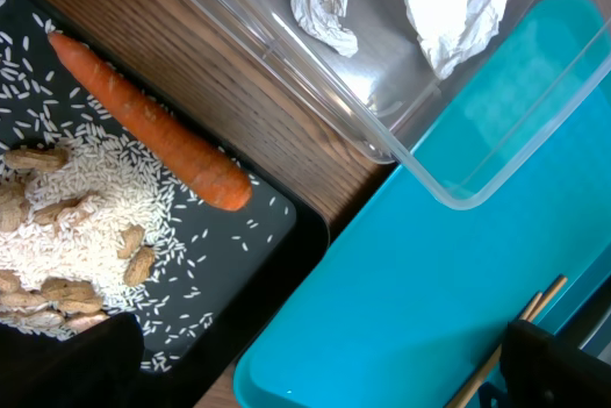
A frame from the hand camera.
open gripper how much for the carrot? Answer in millimetres. Roughly is fine. Tell me briefly. Answer: Probably around 20 mm.
Is the black tray seen at (178, 386) or the teal tray seen at (376, 340) the nearer one? Tell me briefly. Answer: I'd say the black tray.
